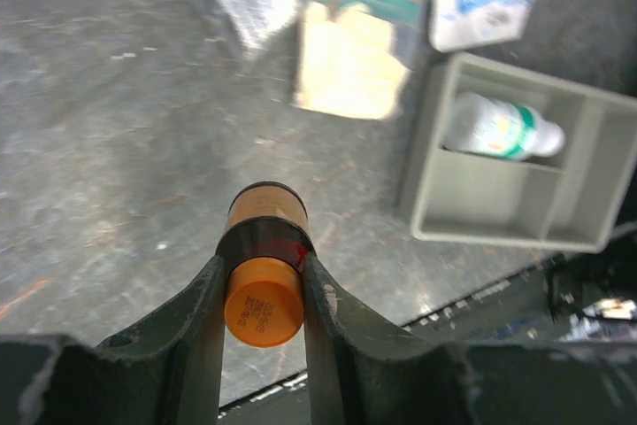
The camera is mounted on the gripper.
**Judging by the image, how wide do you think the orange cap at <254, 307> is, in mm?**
The estimated width of the orange cap at <254, 307> is 19 mm.

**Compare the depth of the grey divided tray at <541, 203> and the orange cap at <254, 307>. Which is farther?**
Between the grey divided tray at <541, 203> and the orange cap at <254, 307>, the object deeper in the scene is the grey divided tray.

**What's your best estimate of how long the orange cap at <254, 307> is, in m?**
Taking its longest dimension, the orange cap at <254, 307> measures about 0.029 m.

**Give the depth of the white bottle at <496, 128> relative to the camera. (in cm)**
From where the picture was taken, the white bottle at <496, 128> is about 28.9 cm away.

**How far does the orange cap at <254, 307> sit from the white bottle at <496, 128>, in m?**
Going straight from the white bottle at <496, 128> to the orange cap at <254, 307> covers 0.278 m.

